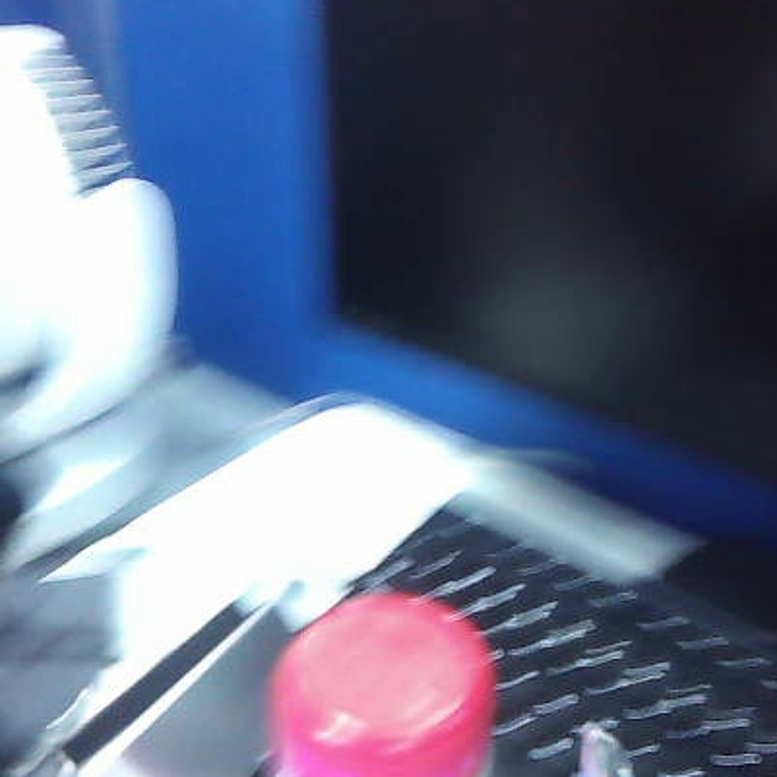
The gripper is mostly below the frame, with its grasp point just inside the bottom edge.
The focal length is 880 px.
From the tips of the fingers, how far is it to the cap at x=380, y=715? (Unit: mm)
approx. 36 millimeters
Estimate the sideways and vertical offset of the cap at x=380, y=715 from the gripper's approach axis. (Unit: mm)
right 3 millimeters, then down 24 millimeters
